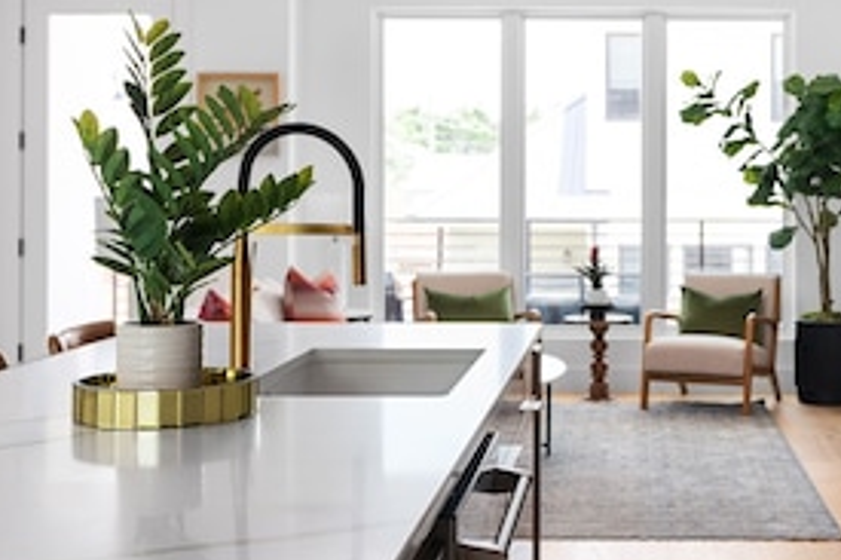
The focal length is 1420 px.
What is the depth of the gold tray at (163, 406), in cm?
213.9
